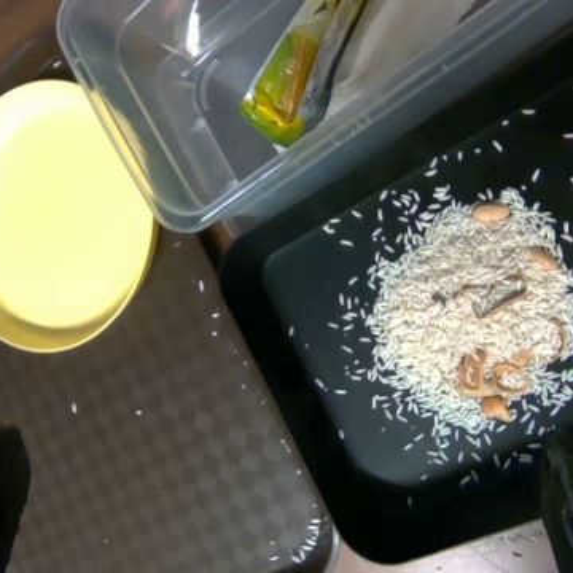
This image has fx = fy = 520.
Question: Based on the wrist camera, what up or down move of the end effector aligns it with the brown serving tray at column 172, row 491, in inches? Roughly is fine. Return JSON. Positive means down.
Answer: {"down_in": 8}

Question: I need to line up with the yellow plate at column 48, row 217. How far sideways, in inches? Roughly is fine. Return JSON. Positive means right.
Answer: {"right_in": -7}

Question: How much more must the gripper move forward for its fingers to be level with the yellow plate, in inches? Roughly is fine. Return JSON.
Answer: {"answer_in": 11}

Question: So is the brown serving tray left of the fingers, or right of them? Return JSON.
Answer: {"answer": "left"}

Question: How far back from the lens is the brown serving tray, in inches? Roughly is fine. Return JSON.
Answer: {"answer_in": 13}

